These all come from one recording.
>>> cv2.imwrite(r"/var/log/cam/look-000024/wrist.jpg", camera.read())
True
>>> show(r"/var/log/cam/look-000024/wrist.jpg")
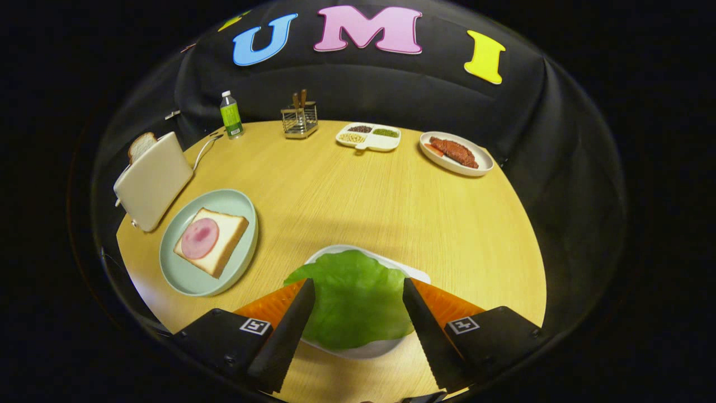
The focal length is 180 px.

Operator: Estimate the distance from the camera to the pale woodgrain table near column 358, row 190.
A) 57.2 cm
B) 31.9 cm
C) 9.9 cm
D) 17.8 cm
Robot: B
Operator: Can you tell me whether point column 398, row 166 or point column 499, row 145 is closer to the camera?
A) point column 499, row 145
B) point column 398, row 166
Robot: B
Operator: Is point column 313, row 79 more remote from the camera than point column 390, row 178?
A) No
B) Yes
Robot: B
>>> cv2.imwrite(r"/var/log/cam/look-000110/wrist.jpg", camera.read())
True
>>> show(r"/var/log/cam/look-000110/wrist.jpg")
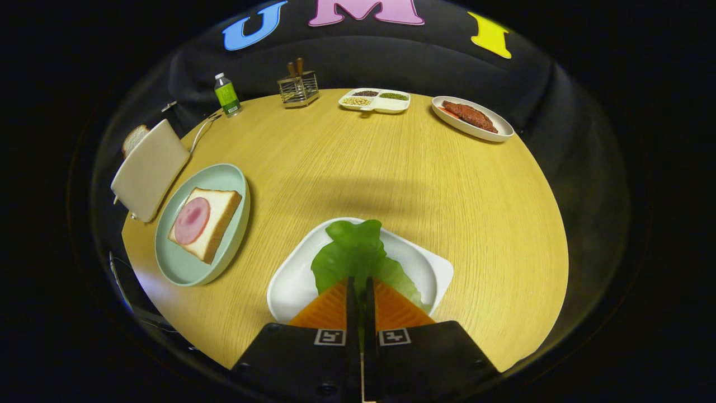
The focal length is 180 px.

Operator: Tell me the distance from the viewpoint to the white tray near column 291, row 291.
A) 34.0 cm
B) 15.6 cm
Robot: B
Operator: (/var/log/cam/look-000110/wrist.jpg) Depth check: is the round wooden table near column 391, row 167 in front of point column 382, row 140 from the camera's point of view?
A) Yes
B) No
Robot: A
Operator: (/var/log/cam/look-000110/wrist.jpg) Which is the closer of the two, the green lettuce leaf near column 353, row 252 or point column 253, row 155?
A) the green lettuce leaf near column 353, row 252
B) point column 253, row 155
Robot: A
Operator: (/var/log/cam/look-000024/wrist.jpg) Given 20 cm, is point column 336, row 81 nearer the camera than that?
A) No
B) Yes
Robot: A
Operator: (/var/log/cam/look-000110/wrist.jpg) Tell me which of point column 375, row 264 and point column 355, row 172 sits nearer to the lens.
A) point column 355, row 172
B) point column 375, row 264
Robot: B
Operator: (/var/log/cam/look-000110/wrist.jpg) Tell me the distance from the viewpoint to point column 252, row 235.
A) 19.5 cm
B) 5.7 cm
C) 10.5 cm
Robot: A
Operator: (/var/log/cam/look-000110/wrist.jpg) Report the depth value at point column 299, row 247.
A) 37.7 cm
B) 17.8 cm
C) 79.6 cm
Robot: B
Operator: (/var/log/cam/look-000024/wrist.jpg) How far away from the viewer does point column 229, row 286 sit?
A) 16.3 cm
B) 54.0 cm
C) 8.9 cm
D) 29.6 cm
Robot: A
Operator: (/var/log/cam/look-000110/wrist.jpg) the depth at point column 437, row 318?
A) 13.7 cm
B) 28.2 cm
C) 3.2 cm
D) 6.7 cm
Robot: A
